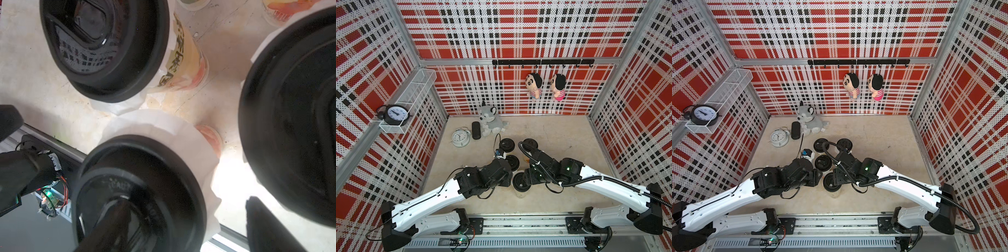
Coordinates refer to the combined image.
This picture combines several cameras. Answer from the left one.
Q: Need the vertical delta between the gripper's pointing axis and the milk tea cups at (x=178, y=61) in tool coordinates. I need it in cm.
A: 5.3 cm up
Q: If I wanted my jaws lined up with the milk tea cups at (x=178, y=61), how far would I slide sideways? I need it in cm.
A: 0.7 cm left
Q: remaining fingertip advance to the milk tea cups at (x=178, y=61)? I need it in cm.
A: 8.9 cm
